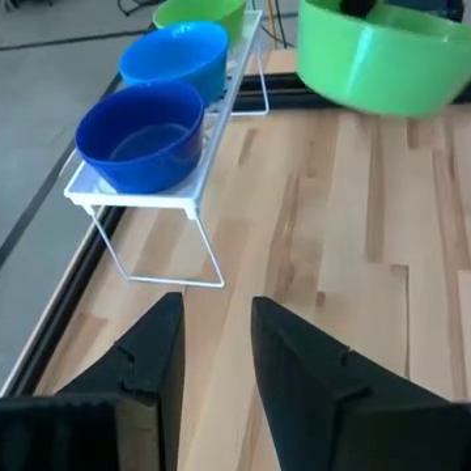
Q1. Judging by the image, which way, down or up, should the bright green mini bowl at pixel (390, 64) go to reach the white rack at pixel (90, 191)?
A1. Down

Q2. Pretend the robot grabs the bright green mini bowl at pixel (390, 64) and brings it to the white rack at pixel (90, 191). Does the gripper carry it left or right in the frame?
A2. Left

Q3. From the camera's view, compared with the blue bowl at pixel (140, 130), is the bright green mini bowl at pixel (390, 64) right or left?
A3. Right

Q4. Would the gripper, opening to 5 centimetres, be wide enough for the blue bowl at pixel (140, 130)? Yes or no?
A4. No

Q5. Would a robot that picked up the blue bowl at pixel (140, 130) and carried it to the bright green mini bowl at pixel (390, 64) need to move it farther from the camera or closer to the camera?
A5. Closer

